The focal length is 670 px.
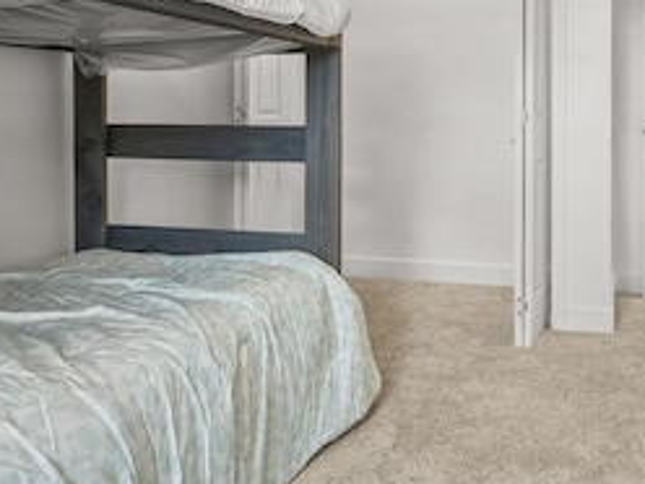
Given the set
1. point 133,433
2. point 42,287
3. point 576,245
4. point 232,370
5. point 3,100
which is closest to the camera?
point 133,433

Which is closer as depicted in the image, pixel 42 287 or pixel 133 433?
pixel 133 433

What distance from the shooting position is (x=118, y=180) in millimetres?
3118

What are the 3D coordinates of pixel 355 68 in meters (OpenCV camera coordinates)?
(0.21, -1.06, 4.05)

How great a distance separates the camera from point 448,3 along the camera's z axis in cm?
373

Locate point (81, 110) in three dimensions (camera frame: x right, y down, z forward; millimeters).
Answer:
(-800, -479, 2544)

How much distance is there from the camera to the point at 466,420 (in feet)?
7.05

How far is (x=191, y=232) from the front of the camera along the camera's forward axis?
2.35 meters

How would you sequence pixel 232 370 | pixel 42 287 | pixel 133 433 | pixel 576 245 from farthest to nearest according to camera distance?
pixel 576 245 → pixel 42 287 → pixel 232 370 → pixel 133 433

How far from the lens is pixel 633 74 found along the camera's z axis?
3.28 metres

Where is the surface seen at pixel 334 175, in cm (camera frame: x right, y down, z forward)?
(5, -21, 207)

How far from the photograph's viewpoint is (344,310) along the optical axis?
2.02m

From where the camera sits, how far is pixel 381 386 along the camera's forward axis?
2353 mm

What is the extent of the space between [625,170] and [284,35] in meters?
2.36

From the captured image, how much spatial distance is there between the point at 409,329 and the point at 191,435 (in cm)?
175

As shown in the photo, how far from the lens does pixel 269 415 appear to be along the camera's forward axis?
5.70 ft

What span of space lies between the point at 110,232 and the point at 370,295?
1553mm

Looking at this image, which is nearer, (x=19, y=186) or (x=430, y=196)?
(x=19, y=186)

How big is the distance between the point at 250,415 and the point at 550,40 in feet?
6.77

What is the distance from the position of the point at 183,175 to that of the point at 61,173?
0.80m

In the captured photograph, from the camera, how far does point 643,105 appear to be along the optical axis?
127 inches

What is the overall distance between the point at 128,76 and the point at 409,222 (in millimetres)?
1746

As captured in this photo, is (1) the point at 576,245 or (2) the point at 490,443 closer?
(2) the point at 490,443
